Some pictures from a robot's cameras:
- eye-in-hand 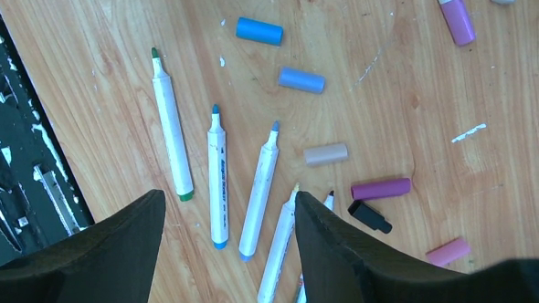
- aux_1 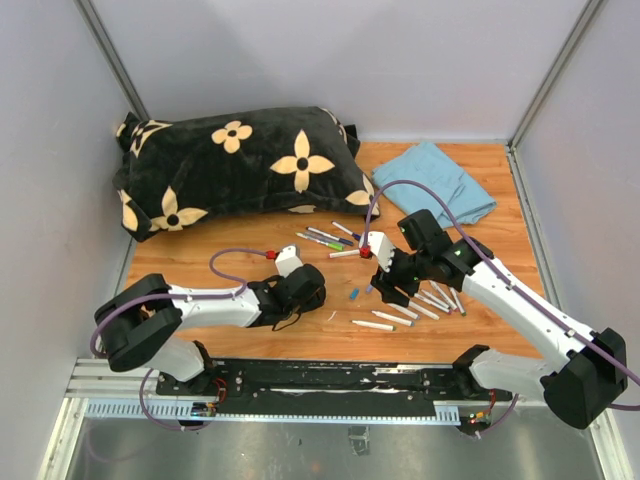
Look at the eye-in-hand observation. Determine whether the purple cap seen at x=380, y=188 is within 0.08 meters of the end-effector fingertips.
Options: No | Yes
No

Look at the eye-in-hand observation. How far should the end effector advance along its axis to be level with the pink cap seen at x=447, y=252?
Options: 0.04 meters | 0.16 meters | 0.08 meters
0.04 meters

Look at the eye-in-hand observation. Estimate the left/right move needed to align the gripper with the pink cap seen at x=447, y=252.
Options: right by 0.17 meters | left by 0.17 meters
right by 0.17 meters

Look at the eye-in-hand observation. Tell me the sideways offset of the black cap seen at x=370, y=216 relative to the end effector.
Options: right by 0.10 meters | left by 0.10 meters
right by 0.10 meters

